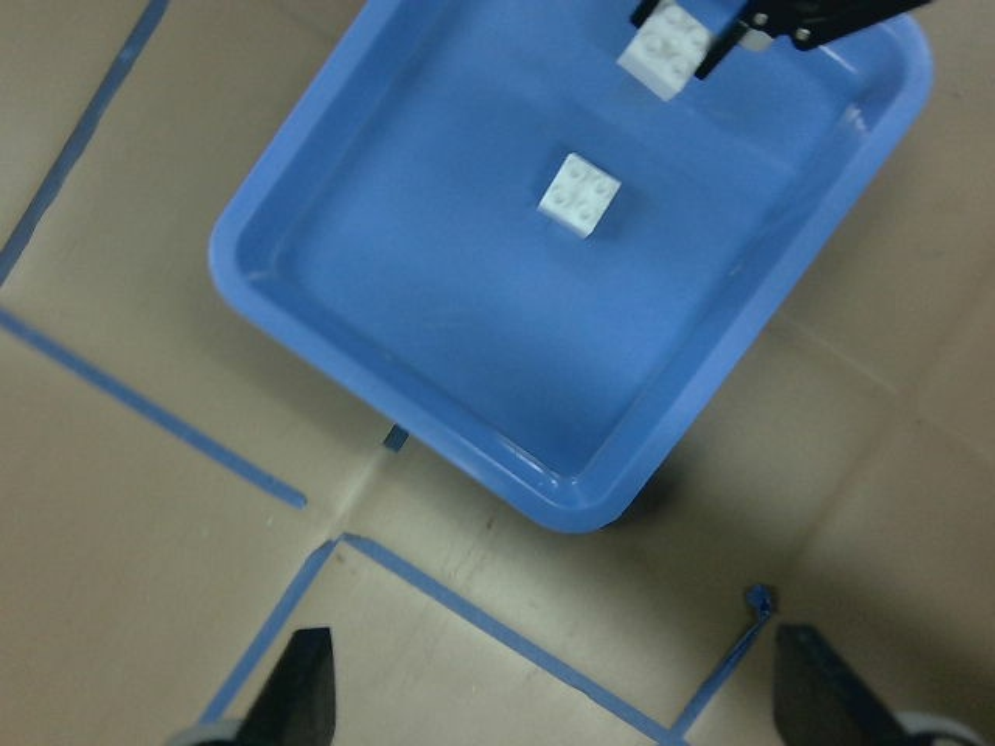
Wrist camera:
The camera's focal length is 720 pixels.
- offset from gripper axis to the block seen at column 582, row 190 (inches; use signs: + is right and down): 1.1, -5.1
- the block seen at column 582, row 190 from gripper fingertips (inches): 11.0
